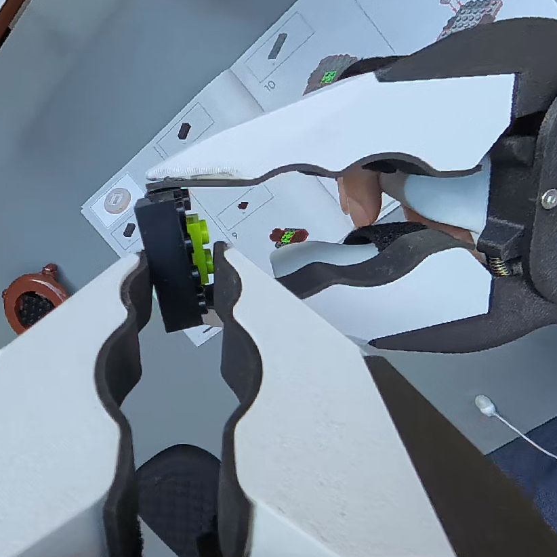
### Camera-to-open booklet at <346, 46> range? In inches, please. Write numbers in words.
Seventeen inches

### Need the closer of the black plate at <170, 271> and the grey table at <85, 46> to the camera.
The black plate

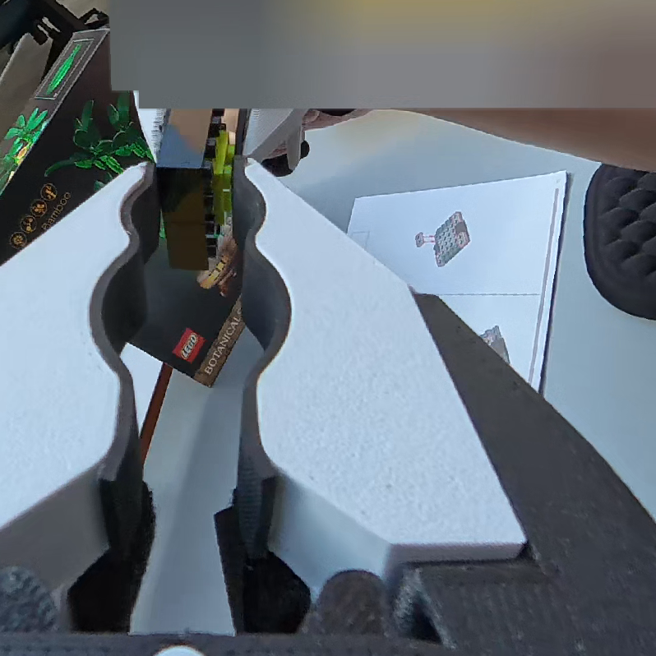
### Camera-to-spot at <15, 367> range? In inches, please. Write numbers in words.
Three inches

### Need the closer of the spot at <100, 314> and the spot at <151, 394> to the camera.
The spot at <100, 314>

